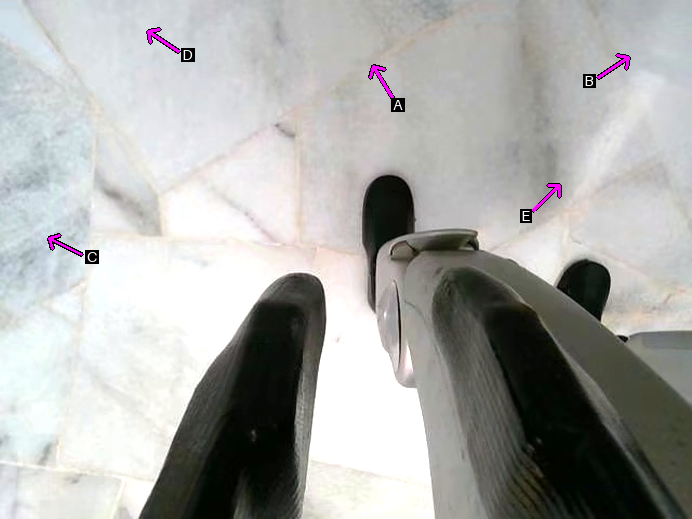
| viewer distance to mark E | 63.3 centimeters. |
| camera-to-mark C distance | 64.6 centimeters. |
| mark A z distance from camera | 61.0 centimeters. |
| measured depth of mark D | 60.6 centimeters. |
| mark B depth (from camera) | 61.3 centimeters. |
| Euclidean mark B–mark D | 66.7 centimeters. |
